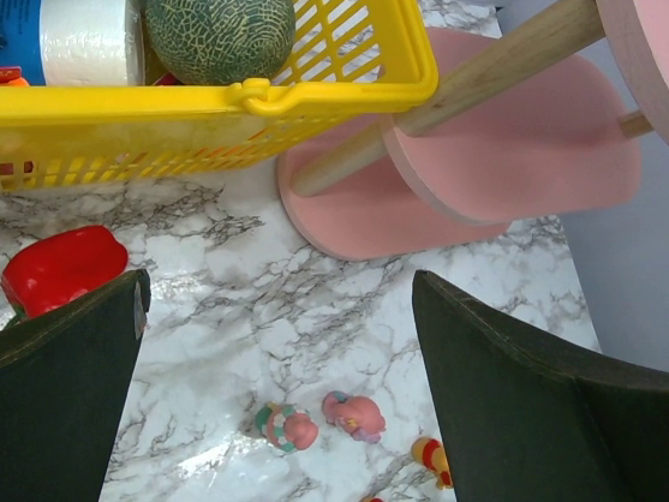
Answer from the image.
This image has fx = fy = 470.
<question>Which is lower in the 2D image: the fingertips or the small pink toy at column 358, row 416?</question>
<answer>the small pink toy at column 358, row 416</answer>
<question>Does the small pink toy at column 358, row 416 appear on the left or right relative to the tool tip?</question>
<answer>right</answer>
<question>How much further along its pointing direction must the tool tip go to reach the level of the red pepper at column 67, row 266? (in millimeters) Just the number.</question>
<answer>114</answer>
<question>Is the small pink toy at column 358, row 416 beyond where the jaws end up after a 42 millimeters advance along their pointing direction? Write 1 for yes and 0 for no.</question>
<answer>1</answer>
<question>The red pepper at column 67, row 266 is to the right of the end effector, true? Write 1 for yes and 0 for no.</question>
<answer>0</answer>
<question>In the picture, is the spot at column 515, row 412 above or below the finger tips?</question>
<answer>below</answer>
